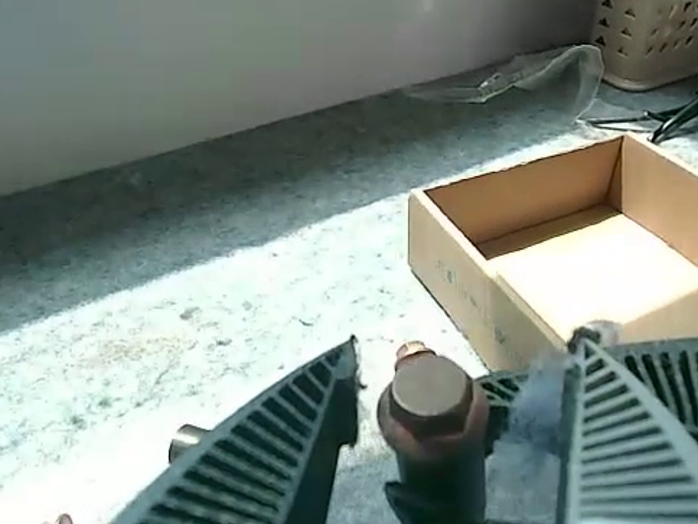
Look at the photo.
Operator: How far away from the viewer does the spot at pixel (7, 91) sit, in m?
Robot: About 0.42 m
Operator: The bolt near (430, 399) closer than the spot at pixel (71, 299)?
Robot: Yes
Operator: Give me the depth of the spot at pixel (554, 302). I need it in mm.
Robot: About 339 mm
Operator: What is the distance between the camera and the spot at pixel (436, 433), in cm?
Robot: About 11 cm
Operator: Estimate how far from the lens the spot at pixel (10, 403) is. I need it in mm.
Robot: About 309 mm
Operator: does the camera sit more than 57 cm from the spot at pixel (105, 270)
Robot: No
